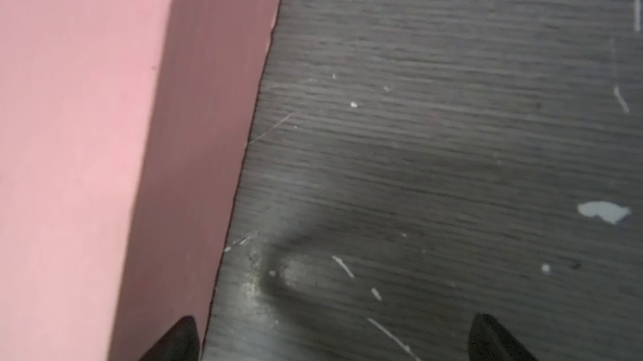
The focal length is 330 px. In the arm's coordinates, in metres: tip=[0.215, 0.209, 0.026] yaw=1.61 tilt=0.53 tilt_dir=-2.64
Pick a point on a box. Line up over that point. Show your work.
Box: pixel (79, 17)
Spot straight below the gripper: (346, 304)
Offset right in the picture: about -0.059 m
Offset up in the picture: about 0.080 m
Picture right, in the arm's axes = (cos(yaw), sin(yaw)) = (cos(1.61), sin(1.61)) = (-0.039, 0.999)
Picture up, in the arm's axes = (-sin(yaw), cos(yaw)) = (-0.999, -0.039)
Move = offset right * picture right + offset up * picture up = -0.059 * (-0.039, 0.999) + 0.080 * (-0.999, -0.039) = (-0.078, -0.062) m
New position = tip + move = (0.215, 0.209) + (-0.078, -0.062) = (0.137, 0.147) m
Distance to move = sqrt((-0.078)^2 + (-0.062)^2) = 0.100 m
Lined up before the move (within 0.02 m)? 0.100 >= 0.02, so no
